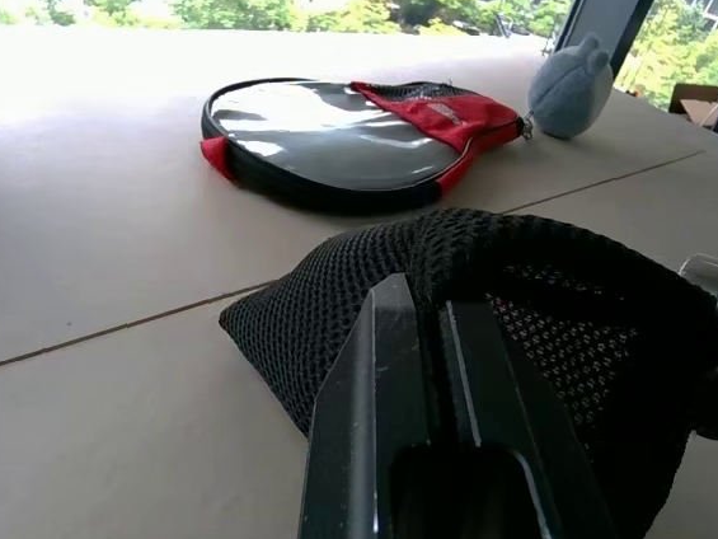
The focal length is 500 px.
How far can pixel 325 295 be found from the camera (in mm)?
142

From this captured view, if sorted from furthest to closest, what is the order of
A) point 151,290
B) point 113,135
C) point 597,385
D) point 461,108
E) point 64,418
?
point 461,108 > point 113,135 > point 151,290 > point 64,418 > point 597,385

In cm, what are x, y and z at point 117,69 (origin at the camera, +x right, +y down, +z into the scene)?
(-18.4, -15.3, 37.8)

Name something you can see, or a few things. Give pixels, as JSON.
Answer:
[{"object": "pouch", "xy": [549, 296]}]

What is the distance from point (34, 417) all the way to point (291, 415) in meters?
0.075

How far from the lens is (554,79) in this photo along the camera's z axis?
0.421m

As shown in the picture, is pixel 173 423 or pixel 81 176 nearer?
pixel 173 423

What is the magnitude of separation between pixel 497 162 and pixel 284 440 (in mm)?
296

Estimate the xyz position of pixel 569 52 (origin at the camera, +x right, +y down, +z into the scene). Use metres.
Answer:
(0.179, -0.184, 0.410)

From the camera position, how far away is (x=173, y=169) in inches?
11.03

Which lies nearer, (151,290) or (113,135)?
(151,290)

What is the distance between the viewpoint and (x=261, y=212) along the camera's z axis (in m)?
0.264

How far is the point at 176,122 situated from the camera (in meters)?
0.327

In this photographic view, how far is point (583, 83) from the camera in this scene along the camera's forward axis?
0.409m

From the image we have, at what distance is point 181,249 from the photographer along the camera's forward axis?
0.738 feet

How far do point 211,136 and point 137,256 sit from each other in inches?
4.36

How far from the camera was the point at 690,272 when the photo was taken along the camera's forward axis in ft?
0.762

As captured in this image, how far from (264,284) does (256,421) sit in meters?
0.070
